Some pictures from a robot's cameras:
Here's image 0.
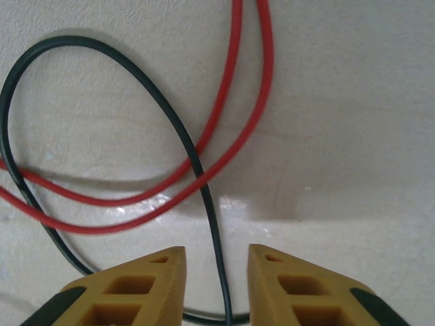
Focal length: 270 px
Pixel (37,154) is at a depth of eleven centimetres.
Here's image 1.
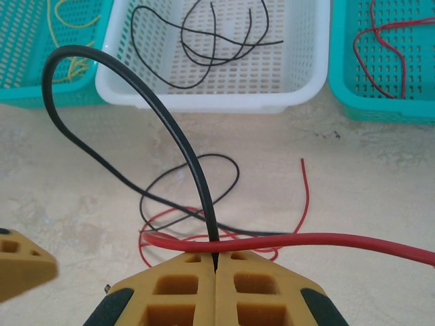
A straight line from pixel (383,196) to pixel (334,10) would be twenty-two centimetres long.
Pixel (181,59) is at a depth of forty-three centimetres.
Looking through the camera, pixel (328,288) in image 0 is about six centimetres away.
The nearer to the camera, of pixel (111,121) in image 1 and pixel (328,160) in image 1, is pixel (328,160) in image 1.
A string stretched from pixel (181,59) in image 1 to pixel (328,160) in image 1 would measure twenty-seven centimetres.
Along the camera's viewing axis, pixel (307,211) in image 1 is thirty-three centimetres out.
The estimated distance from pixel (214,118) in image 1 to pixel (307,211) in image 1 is eighteen centimetres.
